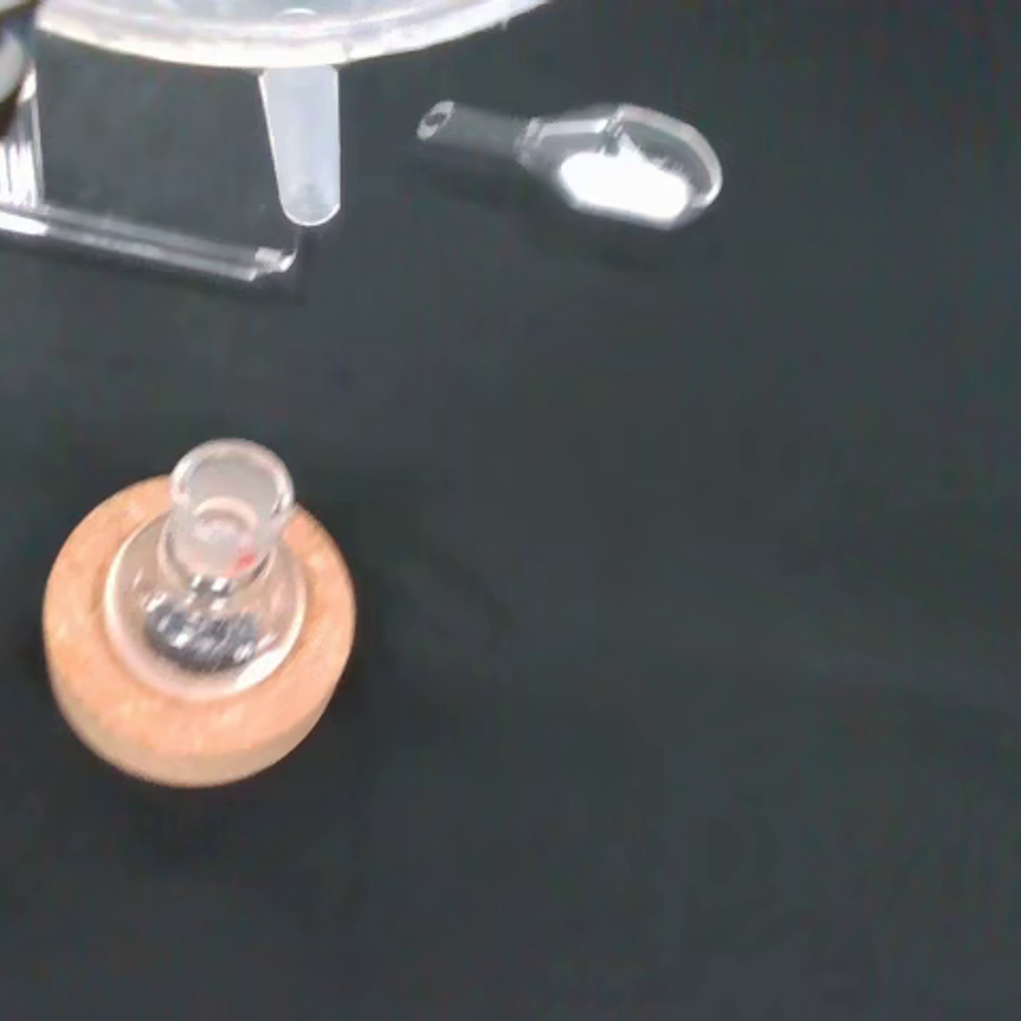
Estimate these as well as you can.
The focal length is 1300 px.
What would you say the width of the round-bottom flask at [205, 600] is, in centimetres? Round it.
5 centimetres

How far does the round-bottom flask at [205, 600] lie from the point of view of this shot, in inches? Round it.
12 inches

